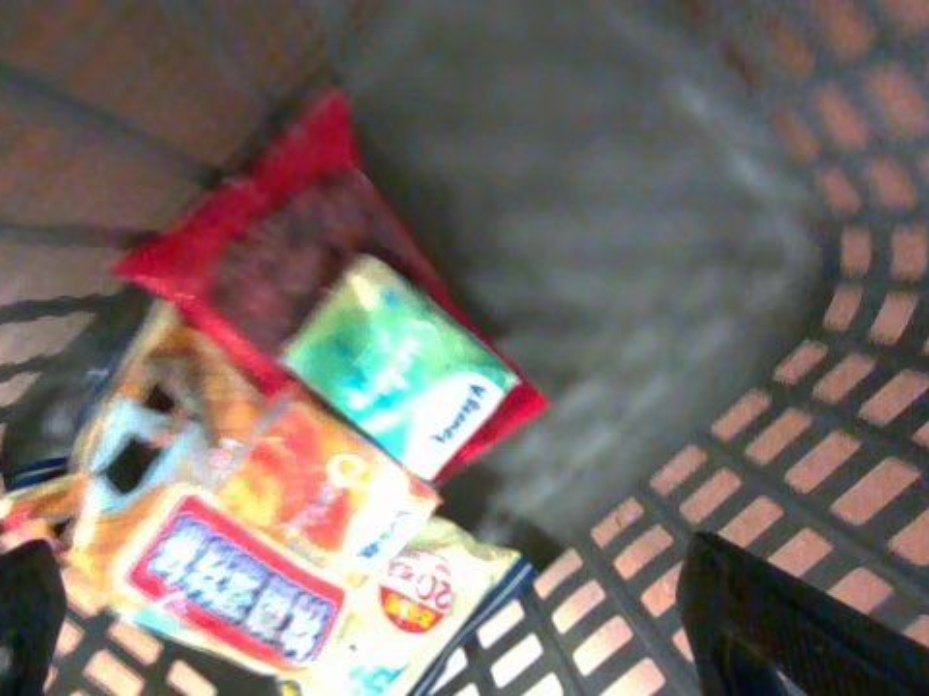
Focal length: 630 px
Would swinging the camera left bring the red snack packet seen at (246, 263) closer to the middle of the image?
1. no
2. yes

2

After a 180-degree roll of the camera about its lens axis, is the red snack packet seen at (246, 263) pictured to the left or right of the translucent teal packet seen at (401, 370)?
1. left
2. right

2

